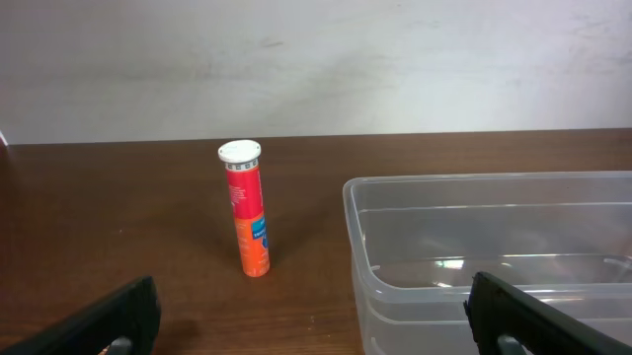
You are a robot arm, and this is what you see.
Query: Would it be wrong to say the gripper is to the right of the white cap at pixel (238, 152) in the wrist camera image?
Result: No
Query: Should someone behind the camera, looking the same way, grab the container at pixel (534, 228) with their right or left hand if they want to reach across their body?
Result: Left
